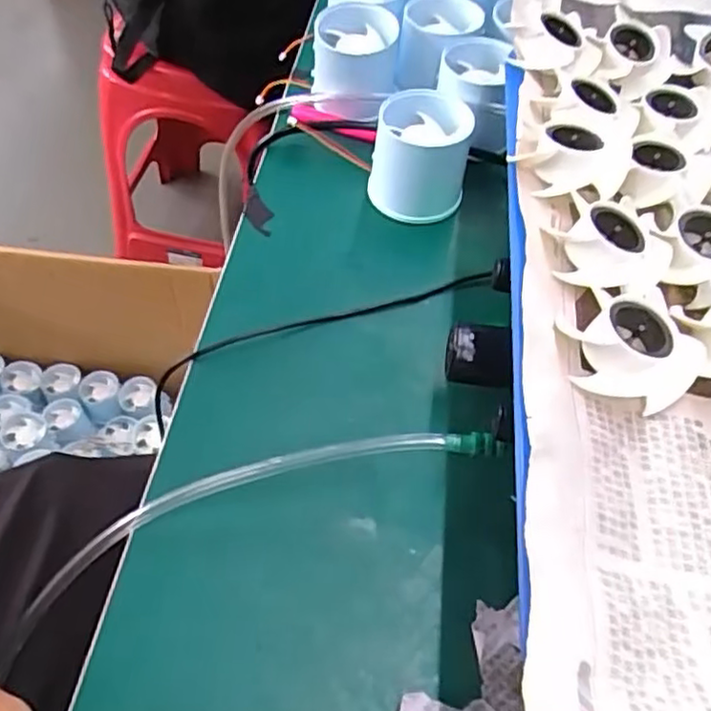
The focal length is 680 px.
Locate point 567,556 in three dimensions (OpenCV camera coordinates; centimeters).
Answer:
(5.5, 5.2, 17.5)

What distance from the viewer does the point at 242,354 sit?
32.5cm

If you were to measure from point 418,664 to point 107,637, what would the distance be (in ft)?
0.37

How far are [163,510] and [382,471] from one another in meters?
0.09

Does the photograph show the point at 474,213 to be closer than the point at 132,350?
Yes

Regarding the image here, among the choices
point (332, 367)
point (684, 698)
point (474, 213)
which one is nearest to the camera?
point (684, 698)

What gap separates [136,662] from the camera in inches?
9.46

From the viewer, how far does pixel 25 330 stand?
2.963 feet

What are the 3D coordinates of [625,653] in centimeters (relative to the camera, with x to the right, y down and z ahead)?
(6.6, 7.3, 16.6)

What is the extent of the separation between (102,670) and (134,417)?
0.69 meters

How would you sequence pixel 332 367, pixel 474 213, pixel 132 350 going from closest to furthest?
1. pixel 332 367
2. pixel 474 213
3. pixel 132 350

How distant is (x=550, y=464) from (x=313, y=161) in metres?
0.28

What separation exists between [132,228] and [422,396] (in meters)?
1.04

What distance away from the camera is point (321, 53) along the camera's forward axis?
421 millimetres

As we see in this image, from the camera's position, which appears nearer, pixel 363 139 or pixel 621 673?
pixel 621 673

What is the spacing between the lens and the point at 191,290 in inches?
32.12

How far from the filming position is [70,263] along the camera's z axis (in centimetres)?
78.0

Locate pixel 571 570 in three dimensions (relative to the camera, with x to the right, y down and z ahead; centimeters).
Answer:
(5.6, 5.5, 17.4)

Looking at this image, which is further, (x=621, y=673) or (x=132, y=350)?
(x=132, y=350)

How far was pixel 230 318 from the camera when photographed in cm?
33.2

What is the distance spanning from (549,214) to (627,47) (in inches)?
4.90

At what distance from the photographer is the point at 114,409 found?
3.003 feet

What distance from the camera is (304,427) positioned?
1.062ft
